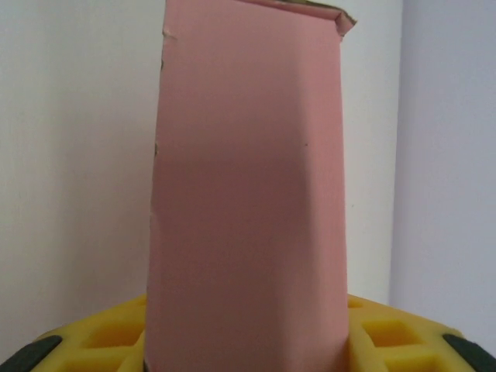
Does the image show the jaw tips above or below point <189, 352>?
Above.
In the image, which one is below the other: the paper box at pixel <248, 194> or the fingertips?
The fingertips.
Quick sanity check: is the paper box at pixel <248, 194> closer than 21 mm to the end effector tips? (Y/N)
N.
